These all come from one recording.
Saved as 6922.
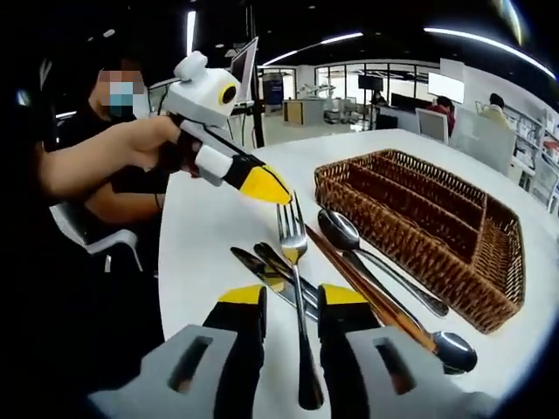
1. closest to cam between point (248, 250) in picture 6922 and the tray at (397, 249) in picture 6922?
tray at (397, 249) in picture 6922
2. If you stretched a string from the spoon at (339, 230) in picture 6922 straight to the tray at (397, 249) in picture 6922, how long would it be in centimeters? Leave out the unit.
7.3
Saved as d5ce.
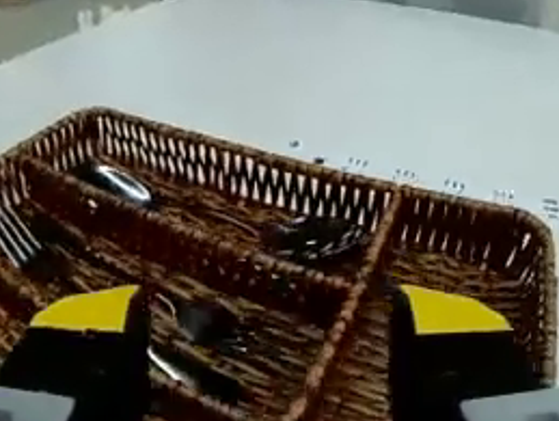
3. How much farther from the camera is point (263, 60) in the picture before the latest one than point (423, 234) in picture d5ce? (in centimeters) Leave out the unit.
428.0
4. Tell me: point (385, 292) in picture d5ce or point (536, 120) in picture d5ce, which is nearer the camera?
point (385, 292) in picture d5ce
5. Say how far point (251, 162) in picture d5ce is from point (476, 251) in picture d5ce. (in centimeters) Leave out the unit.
15.9
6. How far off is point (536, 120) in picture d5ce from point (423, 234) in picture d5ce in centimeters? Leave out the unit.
27.6
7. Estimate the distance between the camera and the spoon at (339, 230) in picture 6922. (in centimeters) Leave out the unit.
21.0
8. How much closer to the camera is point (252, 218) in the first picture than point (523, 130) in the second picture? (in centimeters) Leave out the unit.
15.6
